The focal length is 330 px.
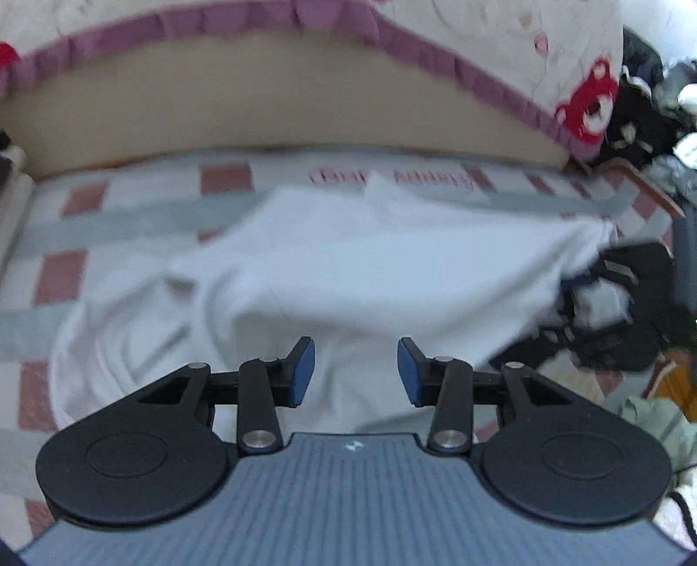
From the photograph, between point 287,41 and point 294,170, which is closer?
point 287,41

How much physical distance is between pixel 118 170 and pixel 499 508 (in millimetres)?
524

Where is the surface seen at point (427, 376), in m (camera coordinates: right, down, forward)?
(0.023, 0.031, 0.099)

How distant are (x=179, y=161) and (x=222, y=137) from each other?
7.3 cm

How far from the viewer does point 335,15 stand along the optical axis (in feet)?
0.97

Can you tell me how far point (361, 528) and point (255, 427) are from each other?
35 mm

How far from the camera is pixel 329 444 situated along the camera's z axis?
0.06 metres

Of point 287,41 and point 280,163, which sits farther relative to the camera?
point 280,163

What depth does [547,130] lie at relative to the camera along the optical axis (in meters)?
0.54

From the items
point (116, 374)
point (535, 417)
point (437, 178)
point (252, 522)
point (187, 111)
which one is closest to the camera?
point (252, 522)

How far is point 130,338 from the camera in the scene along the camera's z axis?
0.26 metres

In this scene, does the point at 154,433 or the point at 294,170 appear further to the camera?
the point at 294,170

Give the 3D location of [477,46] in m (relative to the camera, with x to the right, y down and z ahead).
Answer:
(0.175, -0.330, 0.356)

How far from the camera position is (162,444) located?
53 millimetres

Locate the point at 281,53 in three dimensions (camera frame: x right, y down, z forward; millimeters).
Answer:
(-88, -273, 322)

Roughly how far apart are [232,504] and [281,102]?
435mm

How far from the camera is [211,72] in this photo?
31.2 centimetres

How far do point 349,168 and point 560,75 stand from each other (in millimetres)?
422

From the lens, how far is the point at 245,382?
0.09m

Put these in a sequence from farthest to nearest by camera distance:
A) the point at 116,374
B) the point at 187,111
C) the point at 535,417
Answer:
the point at 187,111 → the point at 116,374 → the point at 535,417

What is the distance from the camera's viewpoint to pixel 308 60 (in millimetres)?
340

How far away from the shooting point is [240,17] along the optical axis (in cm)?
26.8

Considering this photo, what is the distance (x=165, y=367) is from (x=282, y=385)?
0.762 feet
